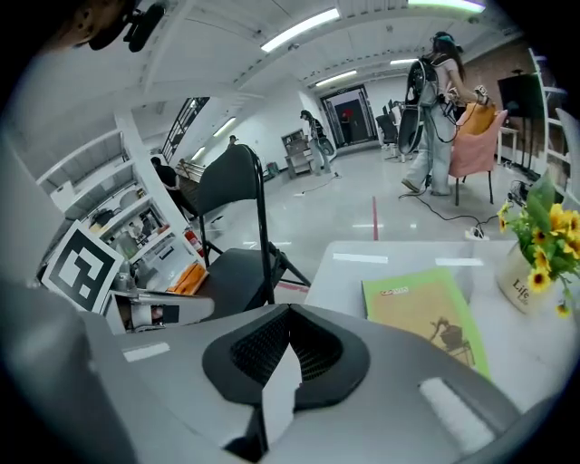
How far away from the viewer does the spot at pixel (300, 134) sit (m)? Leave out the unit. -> 3.355
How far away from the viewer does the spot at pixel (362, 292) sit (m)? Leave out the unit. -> 0.230
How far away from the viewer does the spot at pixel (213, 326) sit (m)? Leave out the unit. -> 0.061
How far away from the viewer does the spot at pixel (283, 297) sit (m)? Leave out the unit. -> 0.794
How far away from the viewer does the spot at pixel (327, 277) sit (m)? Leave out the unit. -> 0.288
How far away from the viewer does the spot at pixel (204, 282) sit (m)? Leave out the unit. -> 0.487
